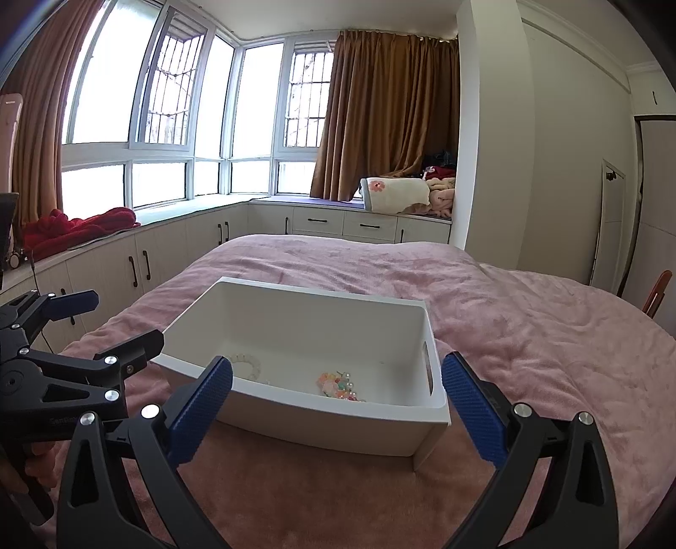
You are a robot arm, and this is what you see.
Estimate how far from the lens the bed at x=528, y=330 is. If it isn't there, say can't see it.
approx. 34.7 cm

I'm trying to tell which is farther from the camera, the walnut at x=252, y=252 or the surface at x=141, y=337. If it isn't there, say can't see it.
can't see it

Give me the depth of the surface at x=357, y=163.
approx. 198.4 cm

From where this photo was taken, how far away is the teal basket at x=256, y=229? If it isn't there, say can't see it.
can't see it

